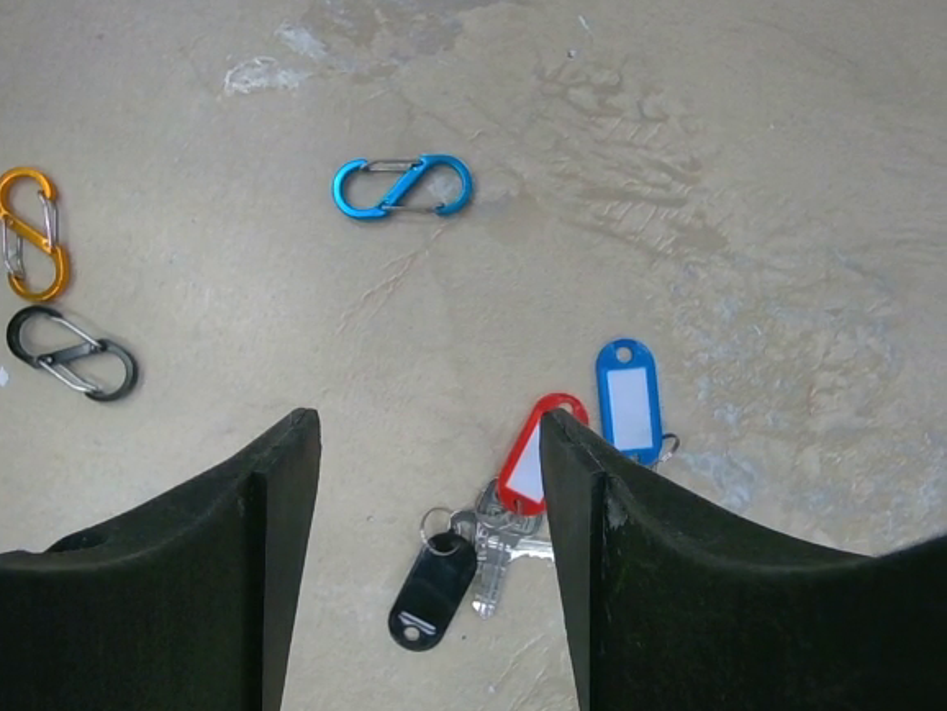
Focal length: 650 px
Operator: Measuring the gap starting at the gripper and ending at the orange S-shaped clip, which direction would the ruler point, from the camera's view, right or left?
A: left
B: right
Robot: A: left
Operator: From the camera's spot, on which side of the orange S-shaped clip should I tell someone to look for the blue tag at pixel (628, 389), left or right?
A: right
B: left
Robot: A: right
Operator: A curtain is lowered over the photo from its top edge. Which of the blue tag at pixel (628, 389) or the orange S-shaped clip gets covered first?
A: the orange S-shaped clip
B: the blue tag
Robot: A: the orange S-shaped clip
